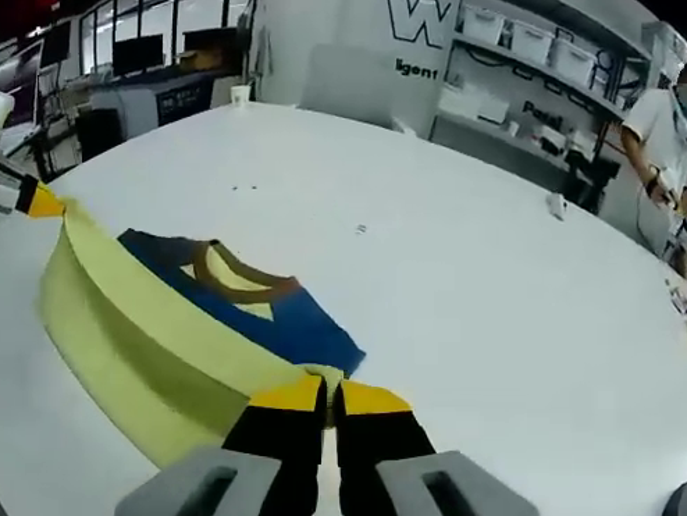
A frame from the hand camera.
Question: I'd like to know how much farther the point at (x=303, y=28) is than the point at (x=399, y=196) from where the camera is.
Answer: 134.3 cm

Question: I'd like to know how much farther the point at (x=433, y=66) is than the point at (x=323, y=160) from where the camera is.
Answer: 136.8 cm

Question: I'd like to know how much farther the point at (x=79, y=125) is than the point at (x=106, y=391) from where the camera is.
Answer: 145.2 cm

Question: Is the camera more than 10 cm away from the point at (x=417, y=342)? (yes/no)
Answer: Yes

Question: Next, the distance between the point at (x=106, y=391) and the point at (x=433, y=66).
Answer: 267.1 cm

